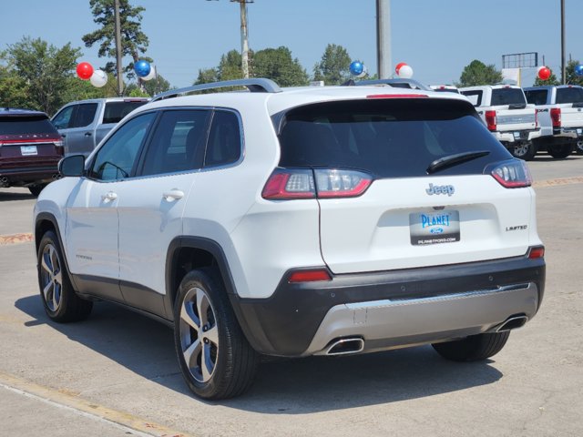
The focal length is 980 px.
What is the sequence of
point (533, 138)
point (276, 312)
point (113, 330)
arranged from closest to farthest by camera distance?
1. point (276, 312)
2. point (113, 330)
3. point (533, 138)

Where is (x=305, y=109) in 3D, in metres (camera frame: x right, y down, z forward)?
(0.08, -0.58, 5.19)

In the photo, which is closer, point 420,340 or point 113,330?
point 420,340

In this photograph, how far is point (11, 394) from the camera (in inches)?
224

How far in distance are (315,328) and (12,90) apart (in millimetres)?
53649

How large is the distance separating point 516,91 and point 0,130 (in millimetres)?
13932

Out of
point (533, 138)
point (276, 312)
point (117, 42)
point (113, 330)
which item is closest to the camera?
point (276, 312)

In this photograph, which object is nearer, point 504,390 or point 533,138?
point 504,390

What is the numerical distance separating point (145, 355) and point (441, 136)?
262cm

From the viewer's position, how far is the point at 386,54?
17609mm

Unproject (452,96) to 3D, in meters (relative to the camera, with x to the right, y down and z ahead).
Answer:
(0.93, -0.71, 5.62)

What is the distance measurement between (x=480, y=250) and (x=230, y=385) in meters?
1.54

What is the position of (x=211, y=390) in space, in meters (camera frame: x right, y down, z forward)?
(-0.44, 0.94, 5.36)

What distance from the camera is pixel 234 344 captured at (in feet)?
17.0

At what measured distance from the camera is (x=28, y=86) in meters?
57.1

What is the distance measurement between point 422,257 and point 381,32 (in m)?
13.1

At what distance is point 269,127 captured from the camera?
17.0ft

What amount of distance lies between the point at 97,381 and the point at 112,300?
99 cm

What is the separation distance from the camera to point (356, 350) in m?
5.02

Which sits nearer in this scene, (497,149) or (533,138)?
(497,149)

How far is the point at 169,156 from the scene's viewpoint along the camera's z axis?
610 centimetres

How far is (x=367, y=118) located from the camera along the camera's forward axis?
5273 mm

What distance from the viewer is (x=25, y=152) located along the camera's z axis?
1969 centimetres
